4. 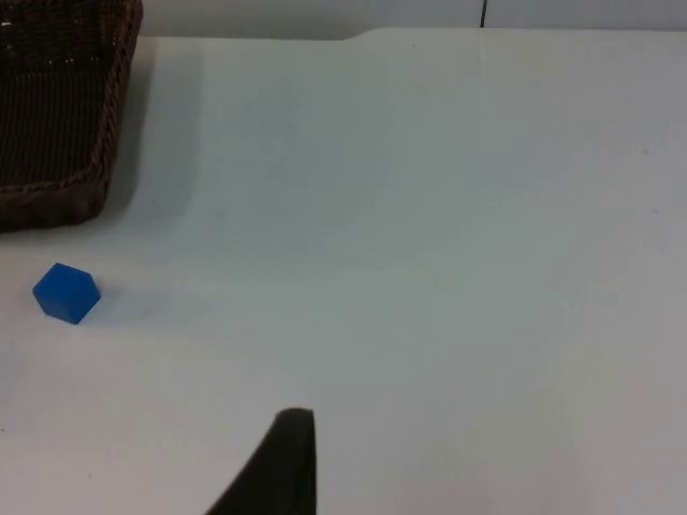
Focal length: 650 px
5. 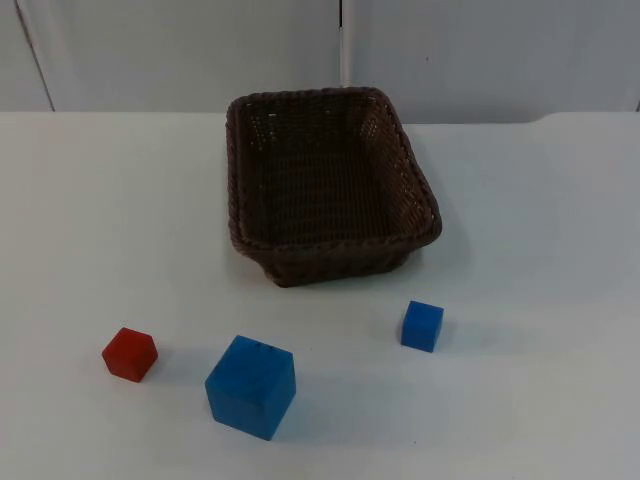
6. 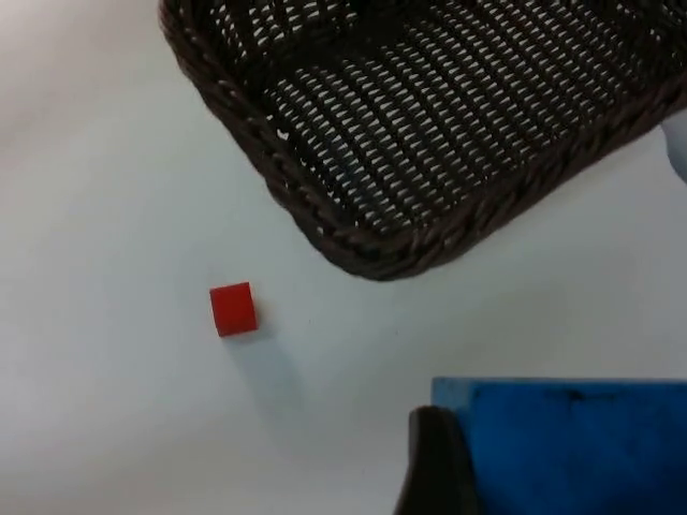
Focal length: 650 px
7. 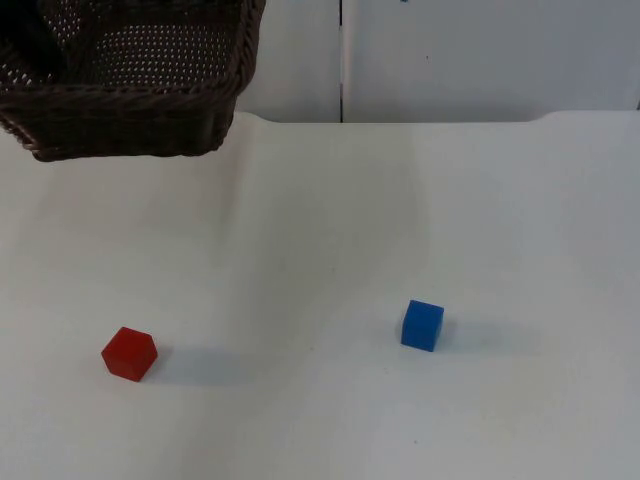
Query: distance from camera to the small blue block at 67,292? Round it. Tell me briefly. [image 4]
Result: Looks like 46 cm.
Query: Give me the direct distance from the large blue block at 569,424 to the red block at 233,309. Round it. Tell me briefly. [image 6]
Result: About 40 cm apart.
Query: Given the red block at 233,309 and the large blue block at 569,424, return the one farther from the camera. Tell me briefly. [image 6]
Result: The red block sits farther back.
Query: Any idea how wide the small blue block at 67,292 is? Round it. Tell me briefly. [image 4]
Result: About 4 cm.
